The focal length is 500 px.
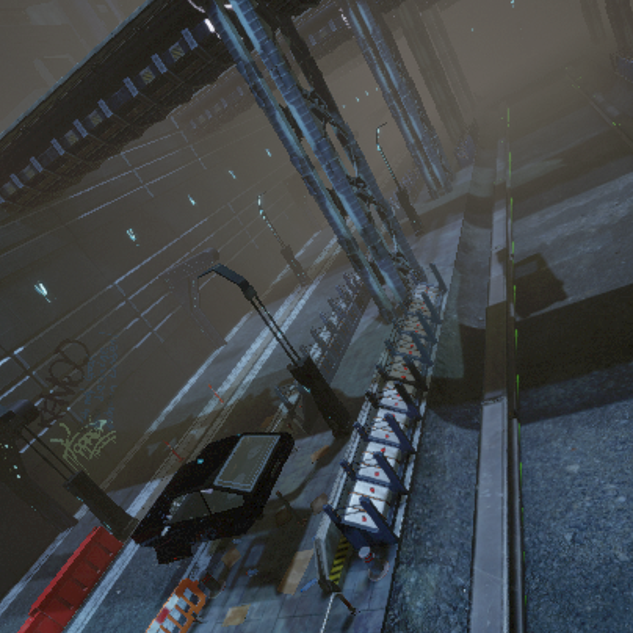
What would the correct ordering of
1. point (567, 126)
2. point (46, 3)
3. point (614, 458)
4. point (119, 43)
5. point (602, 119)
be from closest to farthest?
point (614, 458)
point (119, 43)
point (602, 119)
point (567, 126)
point (46, 3)

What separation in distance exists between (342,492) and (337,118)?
13220 mm

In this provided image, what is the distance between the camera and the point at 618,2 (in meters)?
34.7

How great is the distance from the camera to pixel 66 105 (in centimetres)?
1797

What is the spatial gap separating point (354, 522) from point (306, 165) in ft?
37.1

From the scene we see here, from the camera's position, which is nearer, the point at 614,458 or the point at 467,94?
the point at 614,458

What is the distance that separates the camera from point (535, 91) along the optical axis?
5098cm

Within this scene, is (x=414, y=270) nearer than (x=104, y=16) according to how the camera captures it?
Yes

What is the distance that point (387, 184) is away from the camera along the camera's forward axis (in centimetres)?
4496

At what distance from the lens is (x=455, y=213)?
26076 mm

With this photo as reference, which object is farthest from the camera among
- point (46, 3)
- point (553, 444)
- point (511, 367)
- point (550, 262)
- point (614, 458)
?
point (46, 3)

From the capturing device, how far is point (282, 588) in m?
10.1

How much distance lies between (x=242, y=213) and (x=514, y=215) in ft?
61.2

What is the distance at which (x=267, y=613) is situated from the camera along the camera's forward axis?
980cm

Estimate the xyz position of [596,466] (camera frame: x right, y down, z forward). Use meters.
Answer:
(5.75, 3.07, 9.56)

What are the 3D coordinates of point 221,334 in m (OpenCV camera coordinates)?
(-5.34, 1.15, 29.91)

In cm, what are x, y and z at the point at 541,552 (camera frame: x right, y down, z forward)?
(420, 439, 868)

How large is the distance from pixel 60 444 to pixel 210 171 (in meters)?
20.7

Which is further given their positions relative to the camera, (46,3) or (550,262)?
(46,3)

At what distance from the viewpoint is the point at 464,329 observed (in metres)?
16.5

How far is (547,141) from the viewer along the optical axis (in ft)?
107

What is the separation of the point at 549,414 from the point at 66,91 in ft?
60.6

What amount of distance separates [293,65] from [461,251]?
52.7 ft
